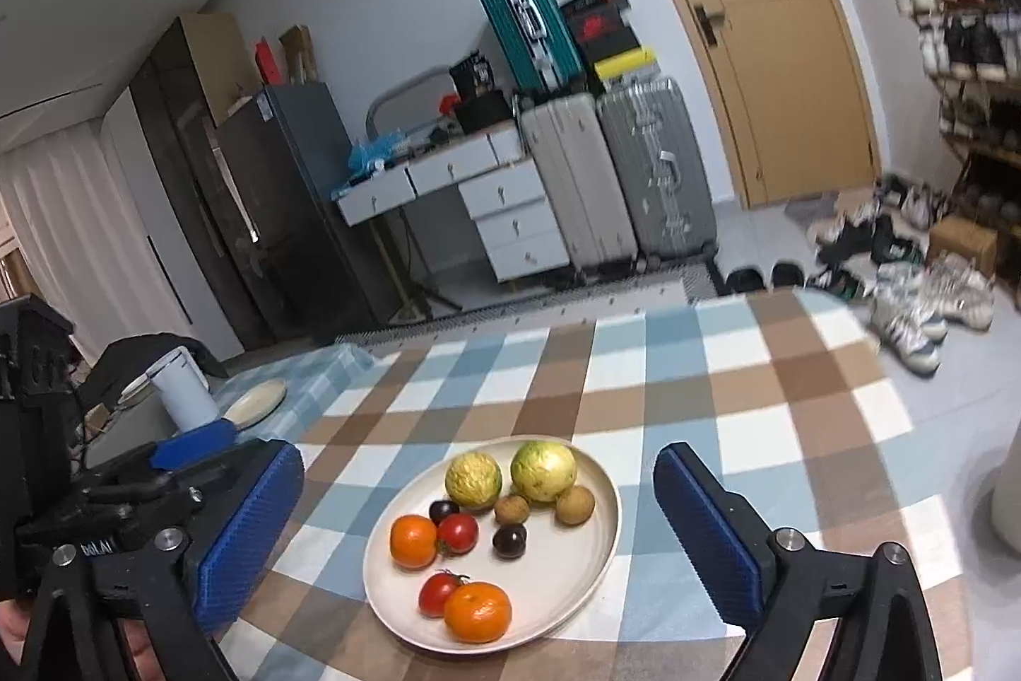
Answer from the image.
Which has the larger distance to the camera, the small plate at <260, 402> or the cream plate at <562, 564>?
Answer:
small plate
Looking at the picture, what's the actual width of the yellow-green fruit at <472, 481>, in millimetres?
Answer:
44
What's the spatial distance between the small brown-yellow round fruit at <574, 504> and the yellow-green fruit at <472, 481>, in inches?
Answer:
3.2
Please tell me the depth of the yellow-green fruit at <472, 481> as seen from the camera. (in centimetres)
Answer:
31.8
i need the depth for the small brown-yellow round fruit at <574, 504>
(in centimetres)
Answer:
28.1
